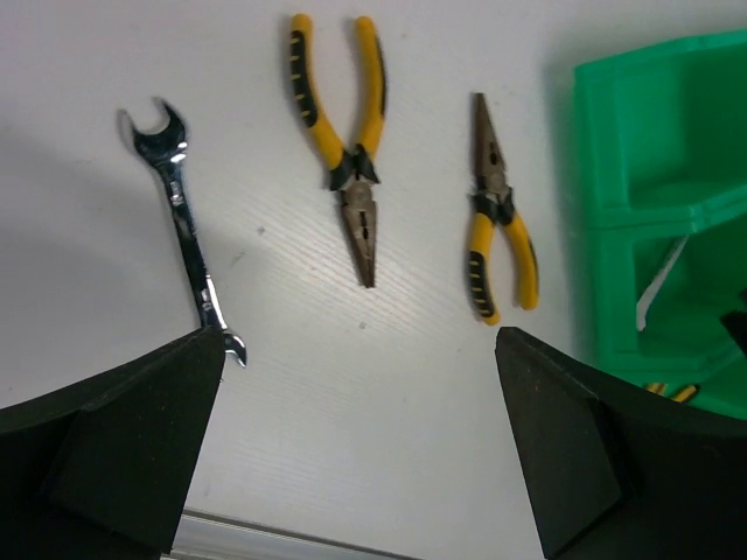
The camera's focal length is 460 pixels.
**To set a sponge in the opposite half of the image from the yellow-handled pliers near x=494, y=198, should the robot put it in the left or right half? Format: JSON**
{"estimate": "left"}

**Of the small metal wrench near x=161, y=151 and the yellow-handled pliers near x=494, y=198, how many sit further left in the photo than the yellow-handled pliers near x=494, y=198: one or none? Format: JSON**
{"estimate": "one"}

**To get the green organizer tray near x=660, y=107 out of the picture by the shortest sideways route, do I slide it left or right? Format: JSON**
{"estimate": "right"}

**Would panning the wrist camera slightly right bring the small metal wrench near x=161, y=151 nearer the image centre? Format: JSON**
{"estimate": "no"}

